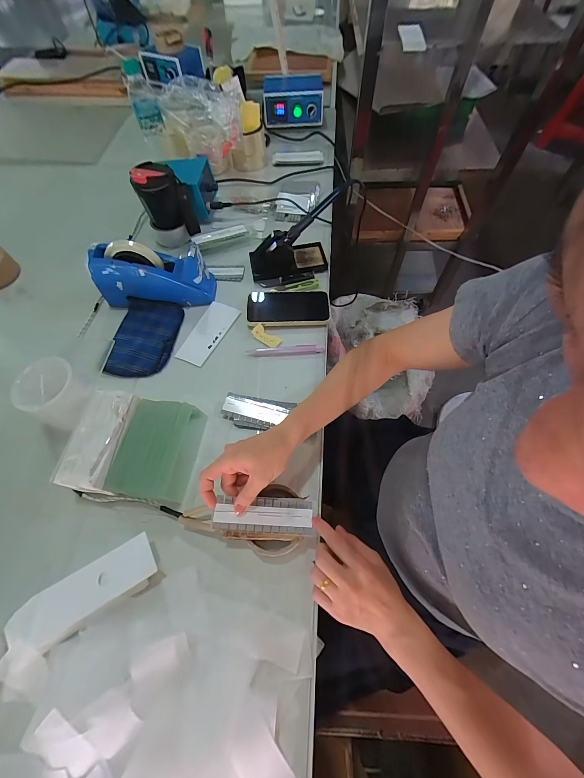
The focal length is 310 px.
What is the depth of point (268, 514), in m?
0.40
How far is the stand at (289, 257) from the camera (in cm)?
65.1
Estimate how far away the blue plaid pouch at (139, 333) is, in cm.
58.9
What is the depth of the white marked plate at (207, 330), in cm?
60.2
